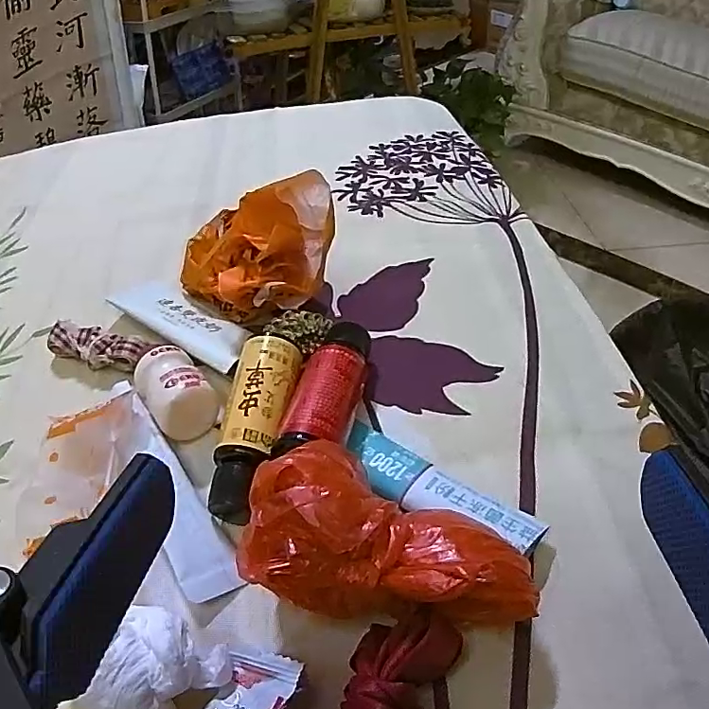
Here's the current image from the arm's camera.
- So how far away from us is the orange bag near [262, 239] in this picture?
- 22.8 centimeters
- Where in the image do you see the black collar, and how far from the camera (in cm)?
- The camera can't see the black collar from here.
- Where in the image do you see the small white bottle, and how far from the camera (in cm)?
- [174, 385], 19.6 centimeters
